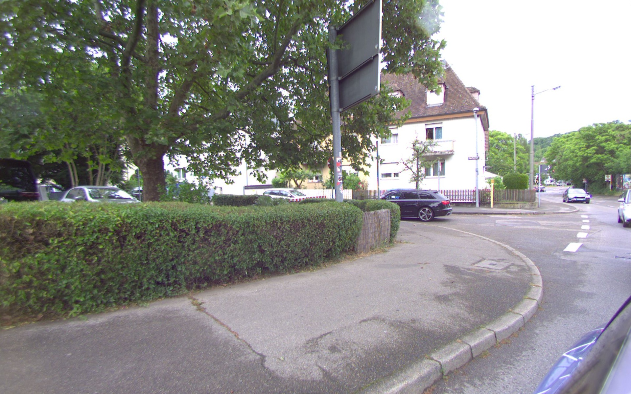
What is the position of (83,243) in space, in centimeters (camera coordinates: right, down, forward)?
(-234, 50, 335)

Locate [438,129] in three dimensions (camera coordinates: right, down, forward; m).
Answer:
(10.26, -4.97, 26.28)

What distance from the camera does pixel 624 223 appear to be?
45.1 feet

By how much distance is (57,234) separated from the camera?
326 cm

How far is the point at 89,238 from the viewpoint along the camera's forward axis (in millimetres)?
3306

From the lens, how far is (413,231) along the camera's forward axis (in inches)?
409

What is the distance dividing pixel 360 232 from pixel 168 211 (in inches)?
154

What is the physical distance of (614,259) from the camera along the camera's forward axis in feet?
23.2

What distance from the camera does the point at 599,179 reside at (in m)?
64.9

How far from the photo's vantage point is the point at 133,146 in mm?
9267

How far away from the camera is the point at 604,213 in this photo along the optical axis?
1854 centimetres

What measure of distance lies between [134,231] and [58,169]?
23393 mm

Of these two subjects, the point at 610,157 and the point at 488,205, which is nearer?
the point at 488,205

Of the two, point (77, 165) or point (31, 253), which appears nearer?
point (31, 253)

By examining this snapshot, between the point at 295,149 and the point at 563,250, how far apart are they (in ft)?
24.8

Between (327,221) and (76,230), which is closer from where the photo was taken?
(76,230)

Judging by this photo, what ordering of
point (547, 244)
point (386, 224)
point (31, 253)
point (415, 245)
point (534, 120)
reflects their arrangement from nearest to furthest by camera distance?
point (31, 253), point (386, 224), point (415, 245), point (547, 244), point (534, 120)

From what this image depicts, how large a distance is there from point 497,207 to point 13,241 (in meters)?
21.9

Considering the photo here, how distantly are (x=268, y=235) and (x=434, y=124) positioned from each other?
80.8ft

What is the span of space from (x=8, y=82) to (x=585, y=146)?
71944mm

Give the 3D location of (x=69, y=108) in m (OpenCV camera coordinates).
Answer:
(-6.47, -2.17, 8.73)

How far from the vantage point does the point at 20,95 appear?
19.3ft

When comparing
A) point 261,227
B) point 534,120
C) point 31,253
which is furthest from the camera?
point 534,120
